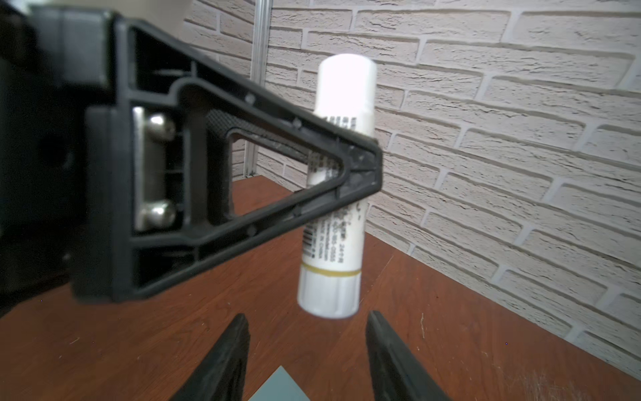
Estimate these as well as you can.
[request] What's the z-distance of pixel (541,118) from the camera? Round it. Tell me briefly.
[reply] 40 cm or so.
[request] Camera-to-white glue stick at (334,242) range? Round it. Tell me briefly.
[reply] 8 cm from the camera.
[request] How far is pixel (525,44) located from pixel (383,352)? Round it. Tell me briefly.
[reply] That's roughly 56 cm.
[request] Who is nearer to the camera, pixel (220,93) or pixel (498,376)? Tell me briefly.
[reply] Pixel (220,93) is nearer the lens.
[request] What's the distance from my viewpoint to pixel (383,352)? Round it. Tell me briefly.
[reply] I'd say 8 cm.
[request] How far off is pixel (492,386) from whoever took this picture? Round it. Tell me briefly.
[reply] It's roughly 32 cm from the lens.
